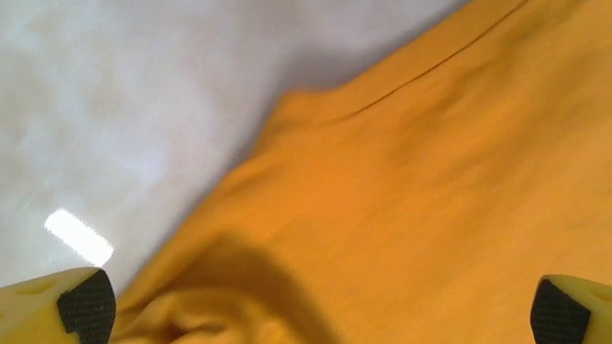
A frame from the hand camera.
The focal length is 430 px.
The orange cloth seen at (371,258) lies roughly 4.2 inches from the fingertips.
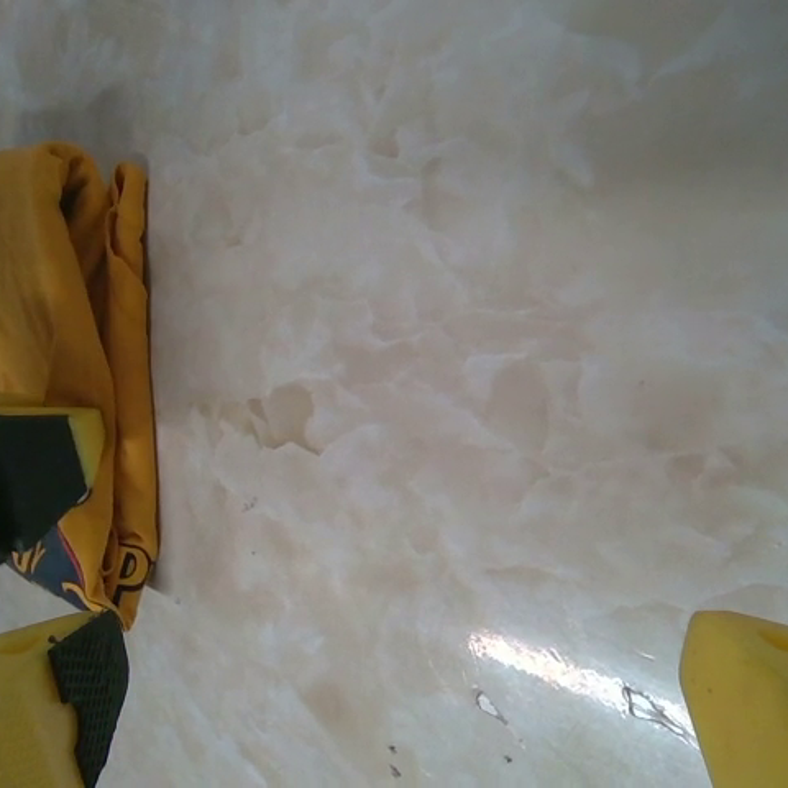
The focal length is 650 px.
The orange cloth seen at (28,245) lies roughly 10.6 inches from the fingertips.
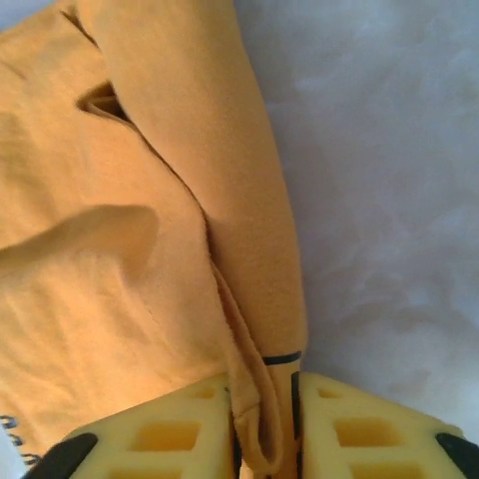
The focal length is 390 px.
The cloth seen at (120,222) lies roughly 3.1 inches from the fingertips.
